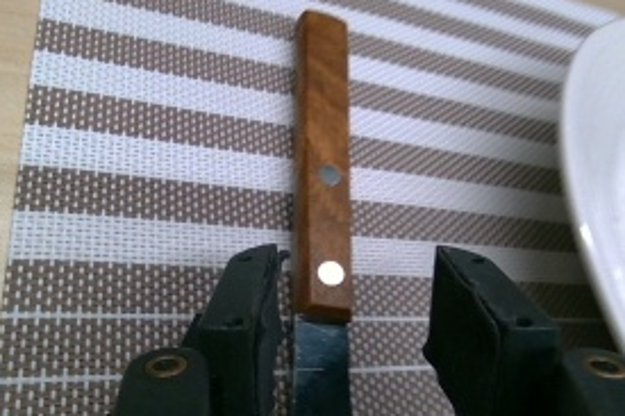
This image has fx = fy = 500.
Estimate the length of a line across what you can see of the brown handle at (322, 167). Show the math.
Real size ≈ 1.4 cm
Opposite edges: (296, 167), (348, 167)
Size in the image = 348 − 296 = 52 px
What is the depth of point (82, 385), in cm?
9.6
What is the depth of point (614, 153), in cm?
14.8
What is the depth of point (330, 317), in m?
0.100
